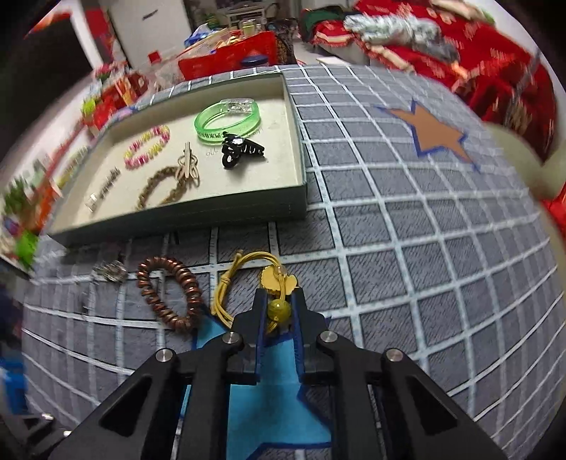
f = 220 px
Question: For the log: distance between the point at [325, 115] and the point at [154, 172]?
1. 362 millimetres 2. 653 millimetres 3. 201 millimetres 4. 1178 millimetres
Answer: 3

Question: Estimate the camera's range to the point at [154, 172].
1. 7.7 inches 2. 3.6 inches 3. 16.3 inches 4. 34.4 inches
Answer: 1

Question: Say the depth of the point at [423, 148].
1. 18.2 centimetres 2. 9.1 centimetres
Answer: 1

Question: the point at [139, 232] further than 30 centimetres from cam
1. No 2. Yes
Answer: 1

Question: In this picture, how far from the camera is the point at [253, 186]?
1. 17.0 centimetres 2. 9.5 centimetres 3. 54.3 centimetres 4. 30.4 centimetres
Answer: 1

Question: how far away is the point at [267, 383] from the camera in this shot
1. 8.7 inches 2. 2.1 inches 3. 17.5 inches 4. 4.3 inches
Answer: 4

